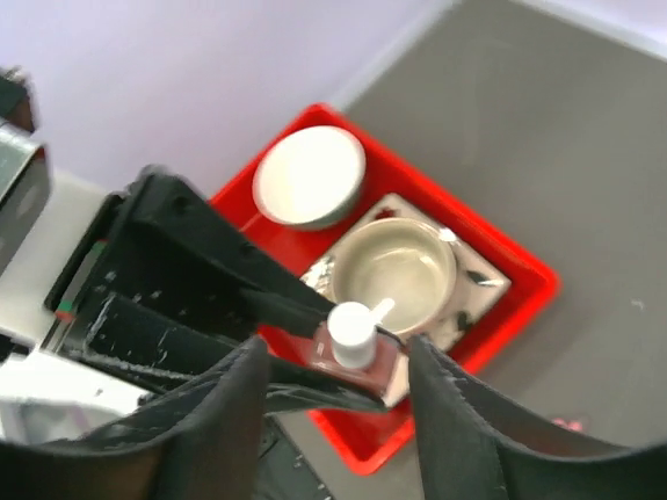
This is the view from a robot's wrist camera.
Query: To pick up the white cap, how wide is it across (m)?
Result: Probably around 0.02 m.
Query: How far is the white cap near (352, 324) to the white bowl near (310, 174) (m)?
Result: Best guess: 0.49 m.
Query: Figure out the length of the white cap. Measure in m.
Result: About 0.03 m, I think.
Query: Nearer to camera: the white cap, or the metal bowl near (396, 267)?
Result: The nearer one is the white cap.
